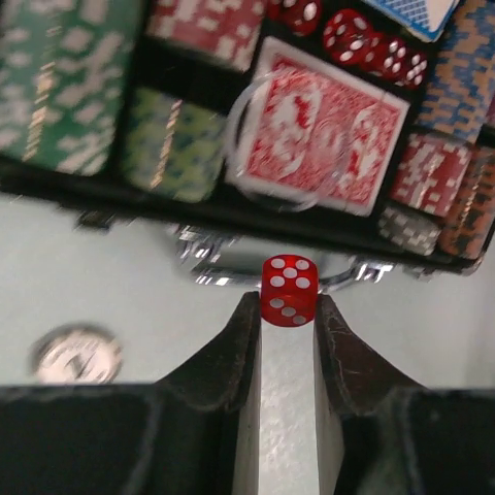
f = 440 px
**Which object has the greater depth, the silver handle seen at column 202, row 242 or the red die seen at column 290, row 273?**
the silver handle

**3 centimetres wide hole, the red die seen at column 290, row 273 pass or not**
yes

